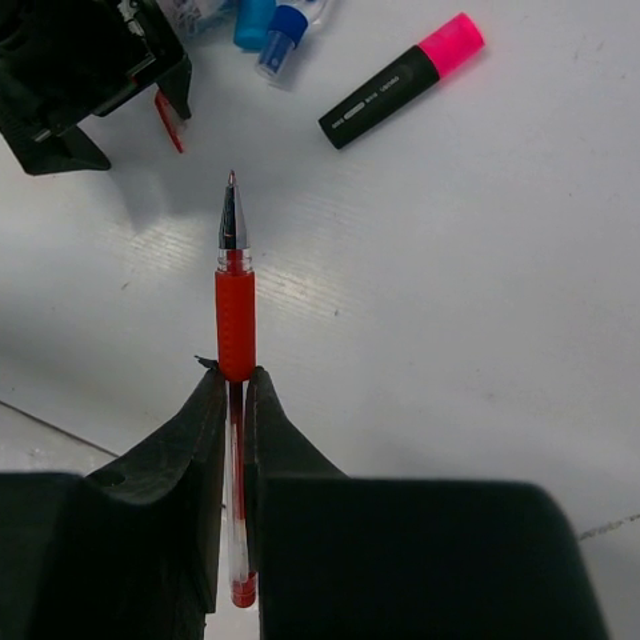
Figure out the length of the marker located at (x=428, y=60). Answer in inches. Tell me briefly.
About 4 inches, I think.
Quick check: width of the marker located at (x=428, y=60)? Answer in inches. Tell me briefly.
Probably around 1 inch.
Estimate the camera's range to the marker located at (x=428, y=60). Answer in inches. Tell me briefly.
Roughly 12 inches from the viewpoint.
What's the depth to the small red cap located at (x=458, y=39)? Answer in inches. Tell me briefly.
Around 12 inches.
Estimate the distance between the camera and the red pen located at (x=234, y=279). Answer in inches. Tell me briefly.
5 inches from the camera.
